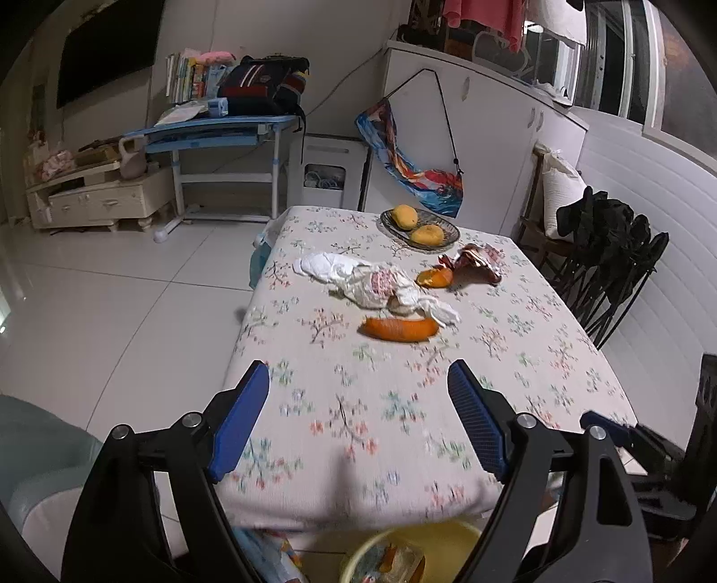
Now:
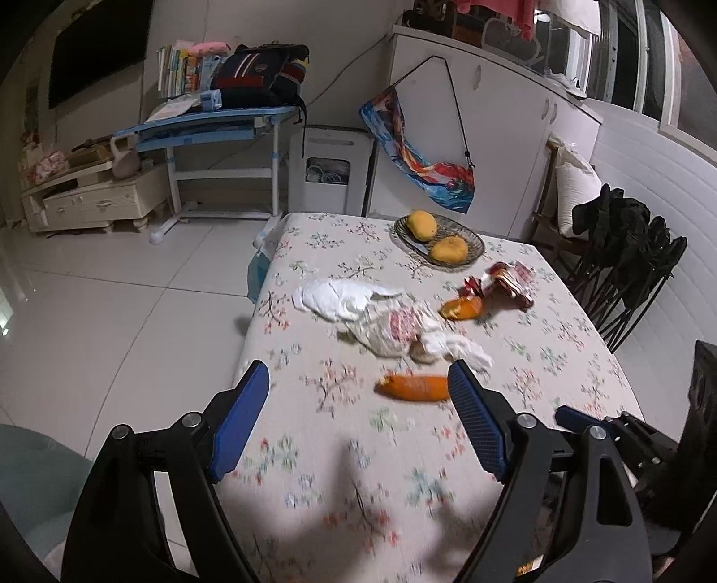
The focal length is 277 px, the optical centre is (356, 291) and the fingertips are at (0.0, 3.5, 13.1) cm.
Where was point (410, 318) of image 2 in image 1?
[387, 276]
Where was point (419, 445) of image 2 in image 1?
[394, 373]
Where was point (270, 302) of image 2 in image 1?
[274, 268]
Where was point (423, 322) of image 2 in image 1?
[398, 280]
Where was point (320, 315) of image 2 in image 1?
[315, 278]
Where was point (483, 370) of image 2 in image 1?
[452, 323]
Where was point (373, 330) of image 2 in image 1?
[357, 287]
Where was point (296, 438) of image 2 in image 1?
[292, 362]
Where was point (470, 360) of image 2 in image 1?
[439, 313]
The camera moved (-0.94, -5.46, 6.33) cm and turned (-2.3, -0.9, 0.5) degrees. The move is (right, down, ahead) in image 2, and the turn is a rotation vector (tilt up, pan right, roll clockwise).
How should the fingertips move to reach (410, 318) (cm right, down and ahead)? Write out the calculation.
Same point in image 1: (387, 276)
Lens distortion: small
With the camera's turn undone = (387, 276) rotated by (2.3, 0.9, -0.5) degrees = (391, 264)
Parallax in y = 264 - 318 = -54 px
Pixels from centre = 264 - 291 = -27 px
Depth = (focal length · move down - pixels from centre · move ahead) / parallax = (277 · (-5.46) - (-27) · 6.33) / (-54) = (-1512.42 - (-170.91)) / (-54) = -1341.51 / (-54) = 24.8 cm
Right of the camera = (x - centre x) · depth / focal length = (410 - 356) · 24.8 / 277 = 4.8 cm
Down from the camera = (y - centre y) · depth / focal length = (318 - 291) · 24.8 / 277 = 2.4 cm
From the fingertips = (right, down, depth) - fingertips = (4.8, 2.4, 24.8) - (0.0, 3.5, 13.1) = (4.8, -1.1, 11.7) cm
If I closed now, would that point be between the fingertips? no
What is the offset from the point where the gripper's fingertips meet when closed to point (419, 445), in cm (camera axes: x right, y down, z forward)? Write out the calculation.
Same point in image 1: (394, 373)
Lens distortion: too large to triangulate
Depth ≈ 19.0 cm
Right of the camera ≈ 4.9 cm
Down from the camera ≈ 12.1 cm
From the fingertips = (right, down, depth) - fingertips = (4.9, 12.1, 19.0) - (0.0, 3.5, 13.1) = (4.9, 8.6, 5.9) cm
If I closed now, would that point be between the fingertips? no
